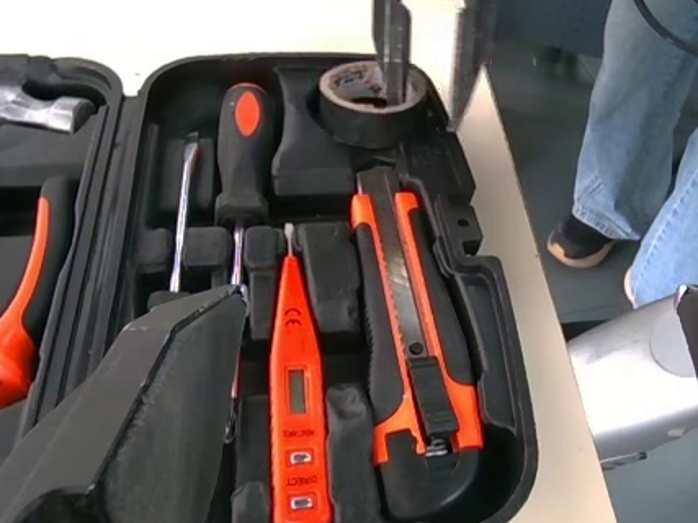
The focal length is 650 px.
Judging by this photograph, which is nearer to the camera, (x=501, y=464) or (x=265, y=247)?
(x=501, y=464)

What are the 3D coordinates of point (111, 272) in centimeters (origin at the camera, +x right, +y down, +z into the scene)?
(-8.5, 0.4, 24.2)

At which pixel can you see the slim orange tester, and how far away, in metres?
[295,404], 0.213 metres

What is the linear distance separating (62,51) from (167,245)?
0.628 ft

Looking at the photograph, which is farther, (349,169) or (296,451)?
(349,169)

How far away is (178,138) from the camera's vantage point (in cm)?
31.1

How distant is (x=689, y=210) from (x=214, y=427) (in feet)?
2.881

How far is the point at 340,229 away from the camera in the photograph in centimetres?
26.2

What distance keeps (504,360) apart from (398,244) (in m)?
0.065

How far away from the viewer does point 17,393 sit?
217mm

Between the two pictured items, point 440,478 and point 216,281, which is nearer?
point 440,478

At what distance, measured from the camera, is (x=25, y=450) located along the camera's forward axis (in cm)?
6.6

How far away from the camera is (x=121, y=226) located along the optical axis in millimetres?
255

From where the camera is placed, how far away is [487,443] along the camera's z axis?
209mm

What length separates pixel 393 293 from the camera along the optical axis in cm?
24.2

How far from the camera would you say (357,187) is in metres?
0.289

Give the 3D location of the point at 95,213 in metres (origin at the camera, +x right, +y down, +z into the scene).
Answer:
(-0.097, -0.019, 0.259)

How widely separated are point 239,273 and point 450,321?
8.2 centimetres

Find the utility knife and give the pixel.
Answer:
[409,324]
